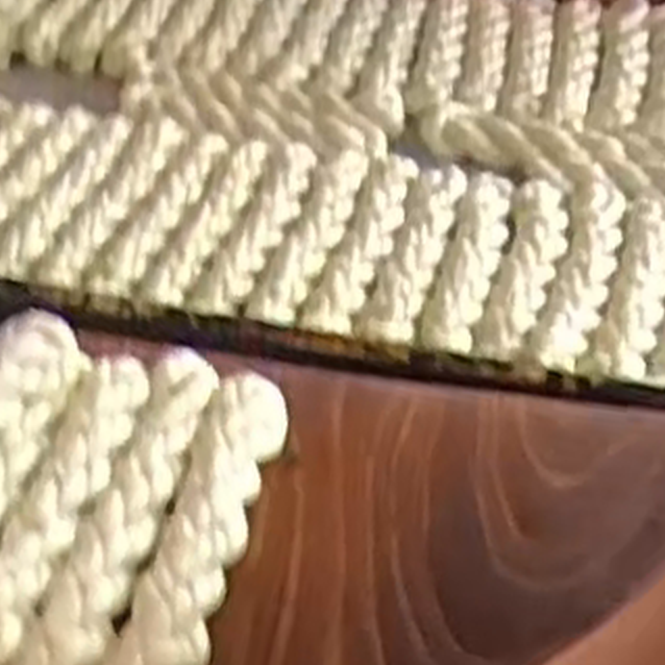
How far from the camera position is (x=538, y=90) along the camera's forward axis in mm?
765

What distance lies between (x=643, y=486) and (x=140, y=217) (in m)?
0.286

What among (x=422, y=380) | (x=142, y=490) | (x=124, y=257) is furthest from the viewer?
(x=124, y=257)

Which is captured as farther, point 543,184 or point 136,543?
point 543,184

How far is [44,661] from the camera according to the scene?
0.402 metres

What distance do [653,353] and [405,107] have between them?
0.241m

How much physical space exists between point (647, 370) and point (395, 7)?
35.0cm

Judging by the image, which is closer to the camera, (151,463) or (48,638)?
(48,638)

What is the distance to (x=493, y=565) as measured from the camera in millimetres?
466

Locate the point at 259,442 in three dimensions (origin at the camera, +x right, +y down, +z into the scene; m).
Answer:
(-0.025, 0.038, 0.490)

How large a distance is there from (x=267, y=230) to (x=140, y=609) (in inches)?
10.70

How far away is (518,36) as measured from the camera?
2.653 ft

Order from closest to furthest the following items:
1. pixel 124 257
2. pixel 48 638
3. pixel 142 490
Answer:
pixel 48 638
pixel 142 490
pixel 124 257

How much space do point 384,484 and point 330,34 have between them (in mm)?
405

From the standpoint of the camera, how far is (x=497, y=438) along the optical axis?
0.508 m

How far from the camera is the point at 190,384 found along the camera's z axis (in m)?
0.503

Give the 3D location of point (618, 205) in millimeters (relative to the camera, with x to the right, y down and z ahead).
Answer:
(139, -62, 689)

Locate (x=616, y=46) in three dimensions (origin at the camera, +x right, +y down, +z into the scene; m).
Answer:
(0.160, -0.161, 0.802)

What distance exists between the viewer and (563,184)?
27.65 inches

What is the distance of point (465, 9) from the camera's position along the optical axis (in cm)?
82.8

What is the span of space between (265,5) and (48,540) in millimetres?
476

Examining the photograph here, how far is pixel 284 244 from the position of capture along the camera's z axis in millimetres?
654

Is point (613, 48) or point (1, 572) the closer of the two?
point (1, 572)
